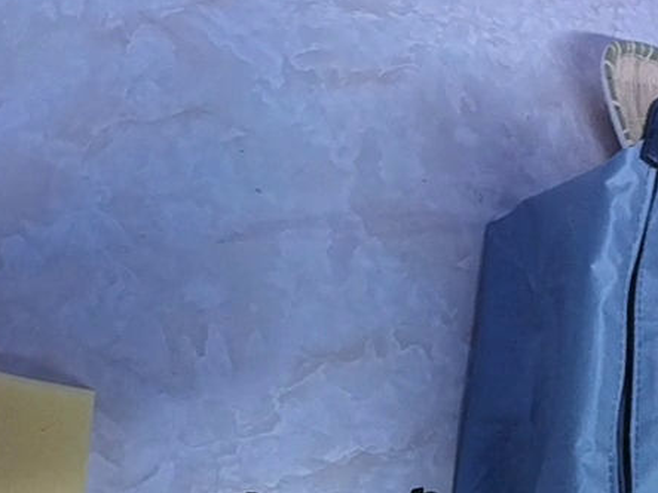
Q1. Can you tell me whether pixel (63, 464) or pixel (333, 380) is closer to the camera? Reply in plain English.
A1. pixel (63, 464)

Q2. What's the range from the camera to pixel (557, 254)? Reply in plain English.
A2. The camera is 8.5 inches from pixel (557, 254).

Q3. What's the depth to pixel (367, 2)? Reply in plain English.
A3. The camera is 11.6 inches from pixel (367, 2).

